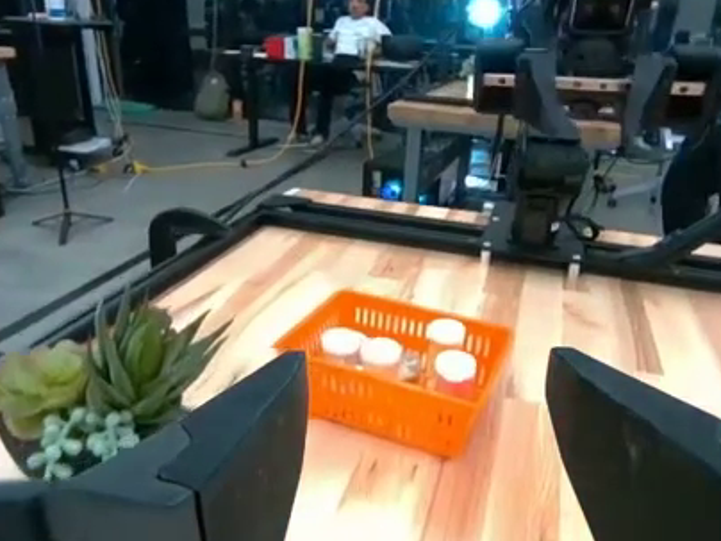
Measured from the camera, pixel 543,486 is 0.368 m away.
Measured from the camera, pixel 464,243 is 0.735 m away.
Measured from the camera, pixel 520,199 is 0.703 m away.
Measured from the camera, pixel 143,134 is 5.135 m away.
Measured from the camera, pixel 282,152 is 4.693 m away.
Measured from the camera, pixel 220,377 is 0.470 m away.
